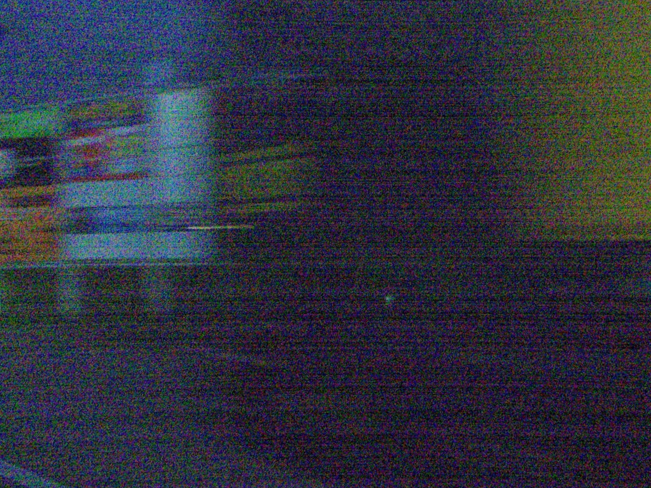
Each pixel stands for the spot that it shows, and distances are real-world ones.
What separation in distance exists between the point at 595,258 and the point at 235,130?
2.48 meters

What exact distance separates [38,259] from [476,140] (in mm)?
10388

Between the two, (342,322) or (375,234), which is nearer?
(375,234)

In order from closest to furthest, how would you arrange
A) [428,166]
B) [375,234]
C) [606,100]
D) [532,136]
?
[606,100]
[428,166]
[375,234]
[532,136]

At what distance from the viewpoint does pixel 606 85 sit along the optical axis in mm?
2213

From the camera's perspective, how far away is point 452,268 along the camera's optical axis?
2741 mm

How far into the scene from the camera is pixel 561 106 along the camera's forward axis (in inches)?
91.6

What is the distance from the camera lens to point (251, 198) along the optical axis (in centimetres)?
372

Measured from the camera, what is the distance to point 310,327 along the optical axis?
424cm

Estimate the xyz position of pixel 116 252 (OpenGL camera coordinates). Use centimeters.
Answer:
(-366, -15, -1009)

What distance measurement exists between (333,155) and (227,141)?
960 mm

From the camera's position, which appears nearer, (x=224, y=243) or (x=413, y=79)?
(x=413, y=79)

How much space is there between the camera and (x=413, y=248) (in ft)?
9.54

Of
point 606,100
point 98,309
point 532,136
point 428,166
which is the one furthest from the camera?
point 98,309

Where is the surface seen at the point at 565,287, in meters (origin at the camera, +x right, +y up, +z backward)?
(1.09, -0.19, -2.34)

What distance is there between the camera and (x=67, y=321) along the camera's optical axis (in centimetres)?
912

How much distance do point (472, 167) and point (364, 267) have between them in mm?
850

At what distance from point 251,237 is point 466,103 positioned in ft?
5.63

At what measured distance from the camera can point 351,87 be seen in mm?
3109

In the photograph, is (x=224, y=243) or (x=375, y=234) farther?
(x=224, y=243)

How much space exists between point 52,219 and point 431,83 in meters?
9.79

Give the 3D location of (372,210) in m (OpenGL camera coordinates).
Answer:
(0.27, 0.18, -3.04)

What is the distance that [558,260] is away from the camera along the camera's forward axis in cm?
239
